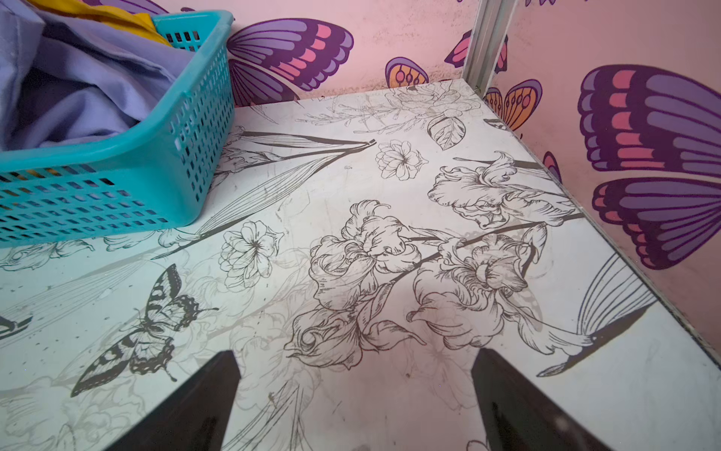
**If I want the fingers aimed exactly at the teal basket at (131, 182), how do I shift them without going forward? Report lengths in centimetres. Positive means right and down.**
(-16.2, -3.0)

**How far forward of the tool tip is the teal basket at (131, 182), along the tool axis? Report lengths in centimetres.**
11.1

